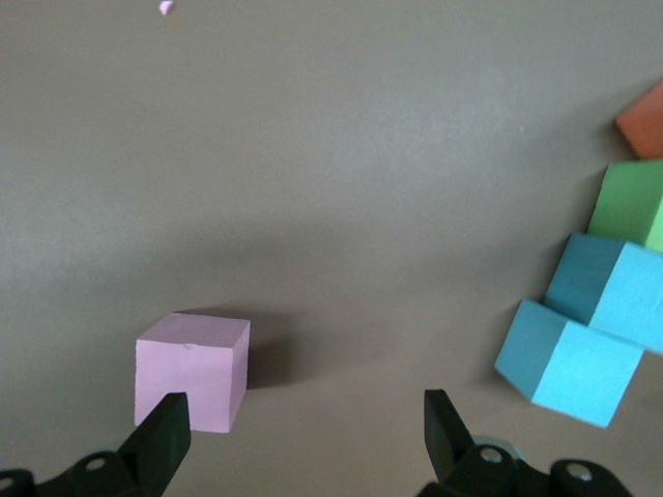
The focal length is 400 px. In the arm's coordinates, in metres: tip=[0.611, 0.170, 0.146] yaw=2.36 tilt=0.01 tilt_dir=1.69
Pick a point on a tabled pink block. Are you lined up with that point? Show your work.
Tabled pink block: at (194, 354)
Going straight down, the gripper lands at: (316, 302)
Gap right in the image ~ -0.076 m
Gap up in the image ~ -0.016 m
Image right, in the arm's axes = (cos(yaw), sin(yaw)) = (cos(2.36), sin(2.36)) = (-0.710, 0.704)
Image up, in the arm's axes = (-sin(yaw), cos(yaw)) = (-0.704, -0.710)
Move = gap right * image right + gap up * image up = -0.076 * (-0.710, 0.704) + (-0.016) * (-0.704, -0.710) = (0.065, -0.042) m
New position = tip + move = (0.611, 0.170) + (0.065, -0.042) = (0.676, 0.128) m
Distance to move = sqrt(0.065**2 + (-0.042)**2) = 0.077 m
Lined up (within 0.02 m)? 0.077 >= 0.02, so no
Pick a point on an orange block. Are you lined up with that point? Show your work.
Orange block: at (640, 123)
Going straight down, the gripper lands at: (316, 302)
Gap right in the image ~ 0.235 m
Gap up in the image ~ 0.131 m
Image right, in the arm's axes = (cos(yaw), sin(yaw)) = (cos(2.36), sin(2.36)) = (-0.710, 0.704)
Image up, in the arm's axes = (-sin(yaw), cos(yaw)) = (-0.704, -0.710)
Move = gap right * image right + gap up * image up = 0.235 * (-0.710, 0.704) + 0.131 * (-0.704, -0.710) = (-0.259, 0.072) m
New position = tip + move = (0.611, 0.170) + (-0.259, 0.072) = (0.352, 0.242) m
Distance to move = sqrt((-0.259)**2 + 0.072**2) = 0.269 m
Lined up (within 0.02 m)? 0.269 >= 0.02, so no
